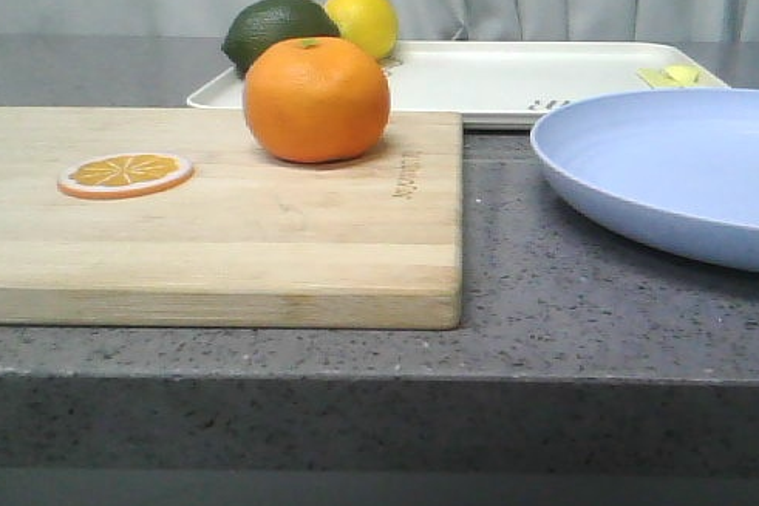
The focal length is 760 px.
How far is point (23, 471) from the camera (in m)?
0.283
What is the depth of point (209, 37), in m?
0.837
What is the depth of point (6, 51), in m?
0.841
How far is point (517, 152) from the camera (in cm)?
48.9
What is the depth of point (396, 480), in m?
0.283
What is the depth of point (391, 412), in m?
0.248
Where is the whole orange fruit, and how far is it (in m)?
(308, 101), 0.355 m
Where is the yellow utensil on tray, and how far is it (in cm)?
(673, 76), 60.6 cm
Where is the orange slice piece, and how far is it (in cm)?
(139, 174), 36.3 cm
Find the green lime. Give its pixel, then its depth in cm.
(263, 23), 58.6 cm
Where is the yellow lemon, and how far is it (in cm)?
(364, 17), 64.1 cm
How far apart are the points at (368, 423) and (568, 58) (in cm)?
54.2
